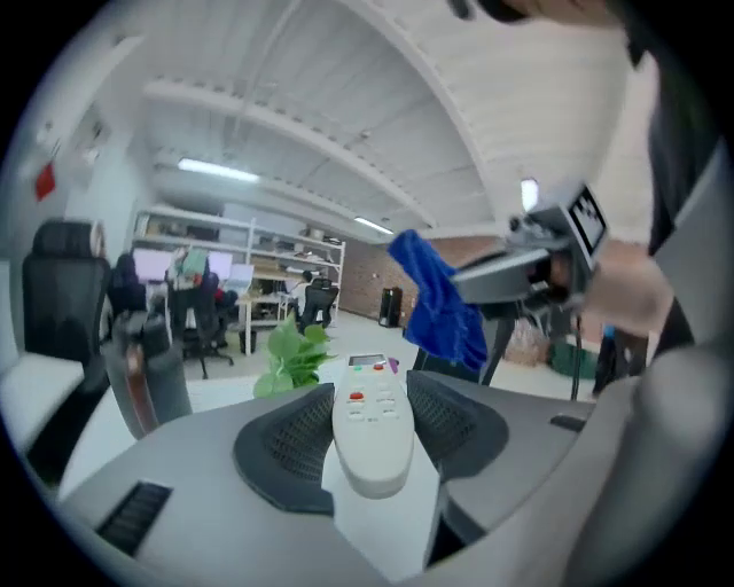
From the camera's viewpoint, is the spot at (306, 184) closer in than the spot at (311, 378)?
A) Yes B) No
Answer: B
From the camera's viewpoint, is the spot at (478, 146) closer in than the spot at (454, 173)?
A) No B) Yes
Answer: B
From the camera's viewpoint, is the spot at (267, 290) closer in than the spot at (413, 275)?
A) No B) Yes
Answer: A
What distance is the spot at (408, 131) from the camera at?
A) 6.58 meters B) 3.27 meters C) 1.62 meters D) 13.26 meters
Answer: C
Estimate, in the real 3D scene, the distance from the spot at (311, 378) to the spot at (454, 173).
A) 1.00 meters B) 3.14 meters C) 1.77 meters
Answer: B
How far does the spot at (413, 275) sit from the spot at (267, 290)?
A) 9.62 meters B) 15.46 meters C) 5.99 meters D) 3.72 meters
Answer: D
